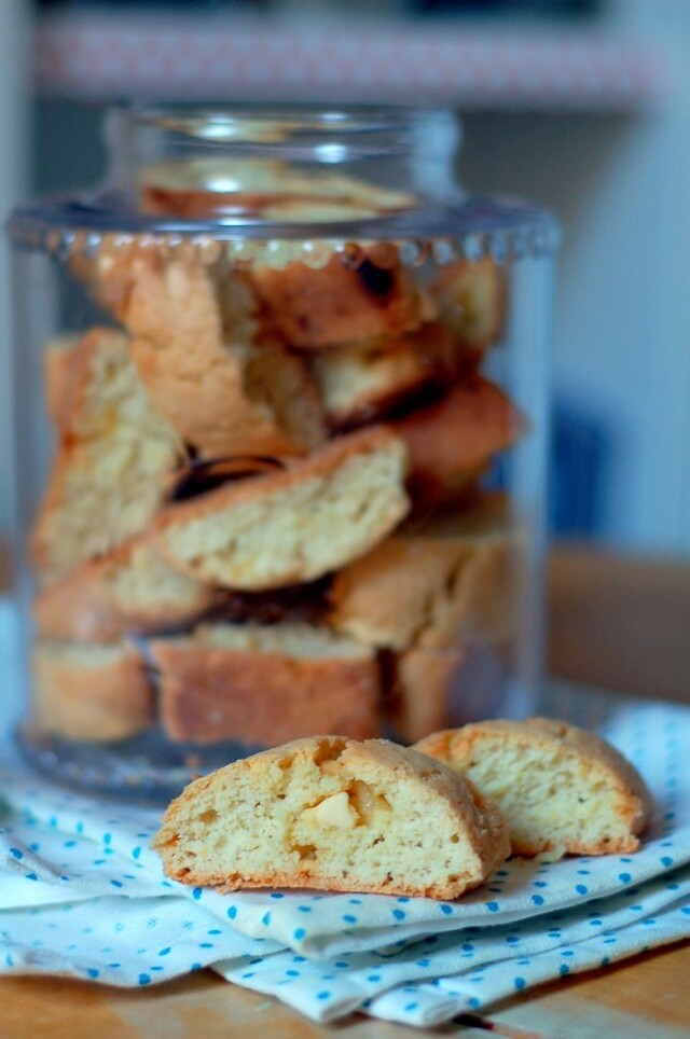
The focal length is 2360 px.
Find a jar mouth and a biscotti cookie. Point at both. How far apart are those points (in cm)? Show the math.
Jar mouth: pixel (277, 158), depth ≈ 62.4 cm
Biscotti cookie: pixel (333, 823), depth ≈ 51.7 cm
Difference across the image ≈ 16.3 cm
Depth difference = 62.4 − 51.7 = 10.7 cm
Straight-line distance = √(difference across the image² + depth difference²) = √(16.3² + 10.7²) = 19.5 cm
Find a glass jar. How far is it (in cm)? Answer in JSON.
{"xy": [274, 441], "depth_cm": 60.4}
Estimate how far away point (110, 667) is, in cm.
62.6
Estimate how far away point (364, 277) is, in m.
0.600
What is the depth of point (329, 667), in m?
0.604
